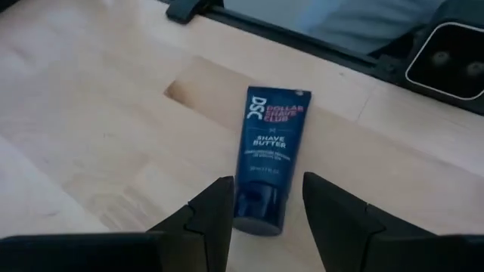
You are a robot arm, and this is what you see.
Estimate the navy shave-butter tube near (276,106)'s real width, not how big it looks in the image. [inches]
About 1.2 inches.
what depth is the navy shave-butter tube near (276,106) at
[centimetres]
About 15.6 centimetres.
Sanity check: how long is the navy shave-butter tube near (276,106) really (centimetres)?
About 9.3 centimetres.
